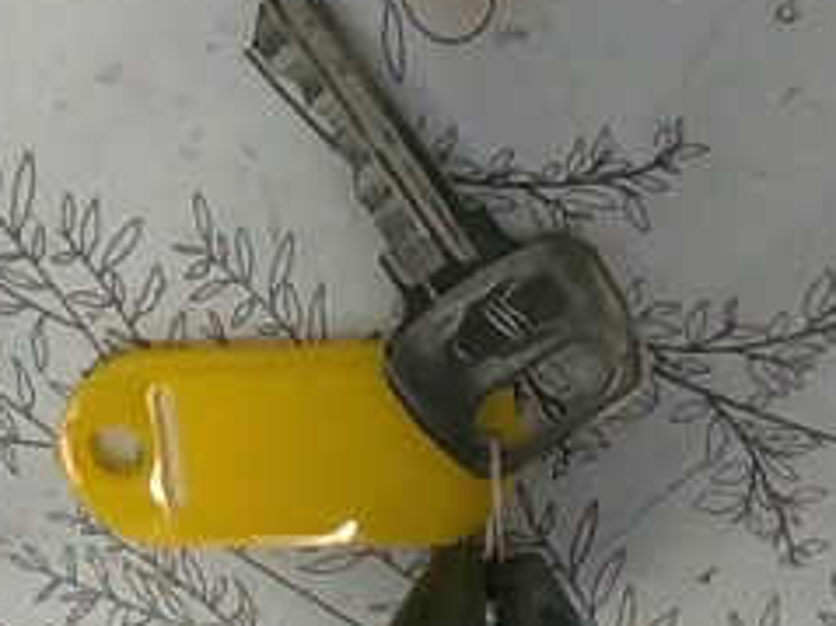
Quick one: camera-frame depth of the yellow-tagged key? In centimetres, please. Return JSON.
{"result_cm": 14}
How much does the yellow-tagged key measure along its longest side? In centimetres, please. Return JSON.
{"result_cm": 4}
